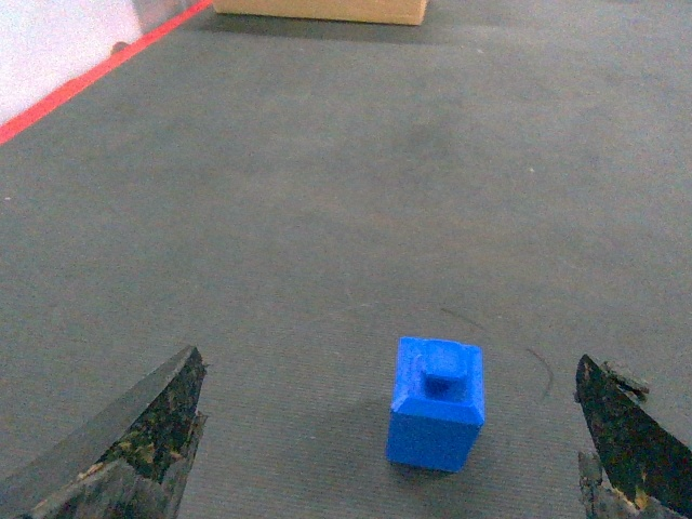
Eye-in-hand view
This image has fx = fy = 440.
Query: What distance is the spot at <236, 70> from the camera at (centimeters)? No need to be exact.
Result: About 73 centimeters
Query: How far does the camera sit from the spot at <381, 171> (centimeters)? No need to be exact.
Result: About 50 centimeters
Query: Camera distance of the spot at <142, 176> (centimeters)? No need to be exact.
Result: About 49 centimeters
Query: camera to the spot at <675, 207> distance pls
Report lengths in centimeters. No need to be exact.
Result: About 46 centimeters
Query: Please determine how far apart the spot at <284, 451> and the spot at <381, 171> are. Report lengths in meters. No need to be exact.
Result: About 0.33 meters
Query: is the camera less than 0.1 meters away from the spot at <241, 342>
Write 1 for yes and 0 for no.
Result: 0
